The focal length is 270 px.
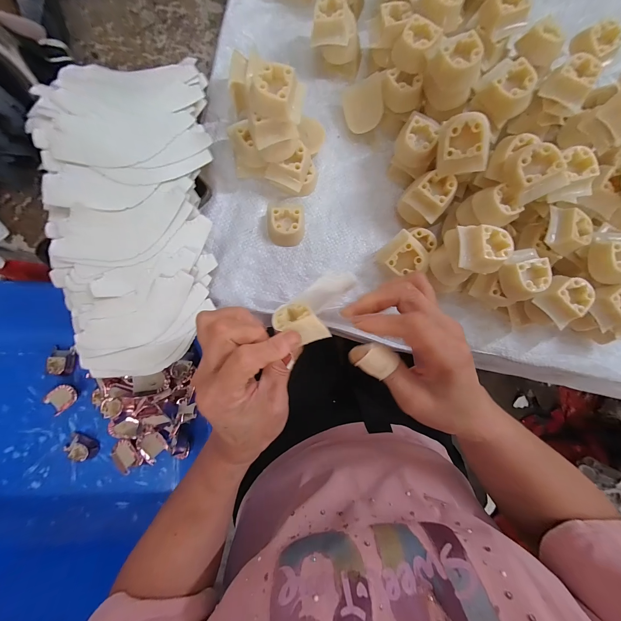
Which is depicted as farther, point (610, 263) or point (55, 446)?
point (55, 446)

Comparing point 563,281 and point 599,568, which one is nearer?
point 599,568

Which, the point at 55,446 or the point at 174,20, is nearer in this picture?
the point at 174,20

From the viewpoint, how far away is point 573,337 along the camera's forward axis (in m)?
0.296

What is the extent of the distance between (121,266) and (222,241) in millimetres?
92

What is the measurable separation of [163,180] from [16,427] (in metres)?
0.572

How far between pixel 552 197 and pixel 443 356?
0.677ft

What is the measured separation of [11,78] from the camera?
0.766 ft

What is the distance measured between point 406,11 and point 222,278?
31.5 centimetres

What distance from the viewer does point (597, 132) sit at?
0.842 ft

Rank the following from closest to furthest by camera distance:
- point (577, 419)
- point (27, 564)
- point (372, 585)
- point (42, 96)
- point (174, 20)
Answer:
point (372, 585) → point (42, 96) → point (174, 20) → point (27, 564) → point (577, 419)

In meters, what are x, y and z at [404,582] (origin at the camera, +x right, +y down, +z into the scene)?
(0.061, 0.176, 0.172)

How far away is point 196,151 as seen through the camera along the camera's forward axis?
0.806ft

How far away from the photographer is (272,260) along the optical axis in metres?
0.279

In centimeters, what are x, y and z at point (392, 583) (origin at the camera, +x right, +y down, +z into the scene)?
(5.3, 17.6, 17.1)

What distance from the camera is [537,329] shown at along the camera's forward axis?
29.9 centimetres

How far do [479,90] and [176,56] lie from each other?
0.312 metres

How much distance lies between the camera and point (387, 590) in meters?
0.168

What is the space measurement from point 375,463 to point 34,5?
55.0 cm

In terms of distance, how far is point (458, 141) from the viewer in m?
0.227

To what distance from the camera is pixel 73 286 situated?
0.778ft

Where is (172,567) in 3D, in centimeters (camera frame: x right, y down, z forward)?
(-10.6, 19.6, 20.3)

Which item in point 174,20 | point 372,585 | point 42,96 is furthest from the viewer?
point 174,20
